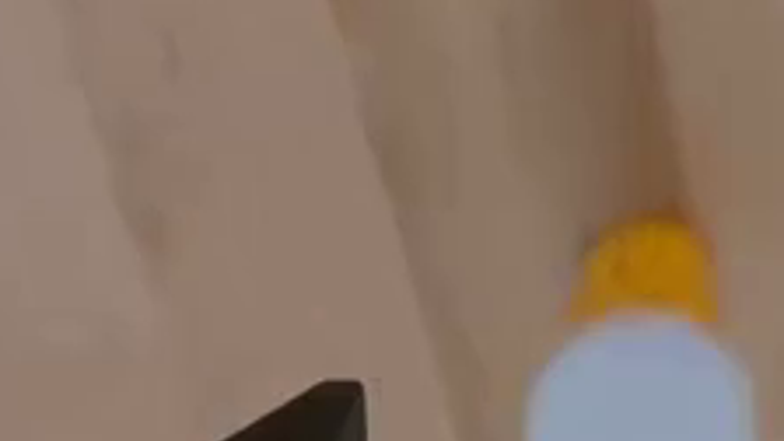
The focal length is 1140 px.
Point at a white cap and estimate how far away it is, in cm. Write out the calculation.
Pixel: (645, 425)
Edges: (526, 423), (754, 423)
Span in the image = 754 - 526 = 228 px
Real span ≈ 2.6 cm
Depth = focal length × real span / span in the image = 1140 × 2.6 / 228 = 13.0 cm
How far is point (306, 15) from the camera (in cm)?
18.1
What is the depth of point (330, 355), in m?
0.195
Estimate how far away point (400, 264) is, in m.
0.190
